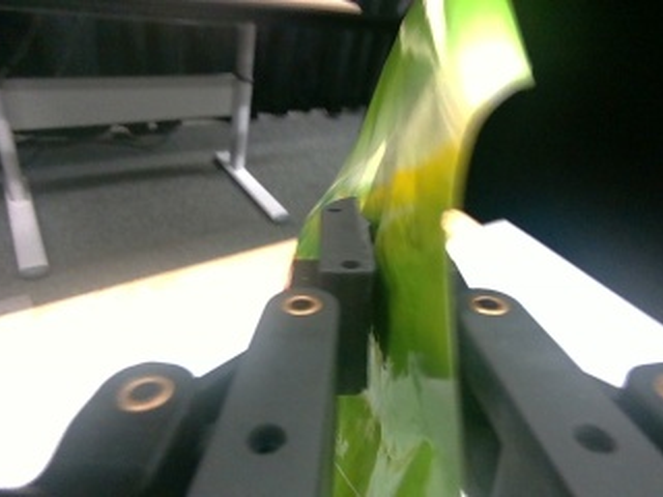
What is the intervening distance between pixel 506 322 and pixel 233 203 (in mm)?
1657

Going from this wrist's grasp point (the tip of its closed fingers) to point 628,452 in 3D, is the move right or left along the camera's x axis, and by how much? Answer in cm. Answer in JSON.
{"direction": "right", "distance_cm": 2.0}

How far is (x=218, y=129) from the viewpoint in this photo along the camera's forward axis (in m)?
2.159

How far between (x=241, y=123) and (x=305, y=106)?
787 mm

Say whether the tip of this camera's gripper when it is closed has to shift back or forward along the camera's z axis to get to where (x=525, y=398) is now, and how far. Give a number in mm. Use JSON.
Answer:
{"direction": "back", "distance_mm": 56}

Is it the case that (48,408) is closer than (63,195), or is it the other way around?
(48,408)

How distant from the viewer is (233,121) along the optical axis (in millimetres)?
1678

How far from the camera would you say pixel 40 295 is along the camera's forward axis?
116.0 cm

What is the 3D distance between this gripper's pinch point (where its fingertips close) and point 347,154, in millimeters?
2127

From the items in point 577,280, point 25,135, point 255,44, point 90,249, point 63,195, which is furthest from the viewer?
point 255,44

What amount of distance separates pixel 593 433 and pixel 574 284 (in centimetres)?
47.1

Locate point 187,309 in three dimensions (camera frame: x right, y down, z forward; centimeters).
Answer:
(-11.1, 4.7, 34.9)

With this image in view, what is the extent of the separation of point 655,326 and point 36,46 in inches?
70.57

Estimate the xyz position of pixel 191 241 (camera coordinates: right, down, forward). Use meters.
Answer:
(-0.449, -0.024, 1.455)

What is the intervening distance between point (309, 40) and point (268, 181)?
832mm

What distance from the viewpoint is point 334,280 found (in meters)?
0.085

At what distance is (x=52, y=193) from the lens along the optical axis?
1.519m

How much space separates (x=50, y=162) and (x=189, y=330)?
1.677 metres

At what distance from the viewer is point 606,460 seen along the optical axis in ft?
0.152

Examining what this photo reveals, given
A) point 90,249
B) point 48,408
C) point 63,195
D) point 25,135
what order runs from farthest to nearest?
point 25,135 > point 63,195 > point 90,249 > point 48,408

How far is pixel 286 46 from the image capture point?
211.4 cm

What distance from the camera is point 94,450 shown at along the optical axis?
2.01 inches

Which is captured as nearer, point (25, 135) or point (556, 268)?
point (556, 268)

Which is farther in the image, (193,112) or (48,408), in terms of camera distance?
(193,112)

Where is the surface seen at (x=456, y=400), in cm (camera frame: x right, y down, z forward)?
(2.0, 2.4, 7.2)

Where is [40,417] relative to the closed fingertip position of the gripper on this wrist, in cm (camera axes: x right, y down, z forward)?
(-17.3, 9.2, 13.9)

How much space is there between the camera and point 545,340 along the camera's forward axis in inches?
2.61
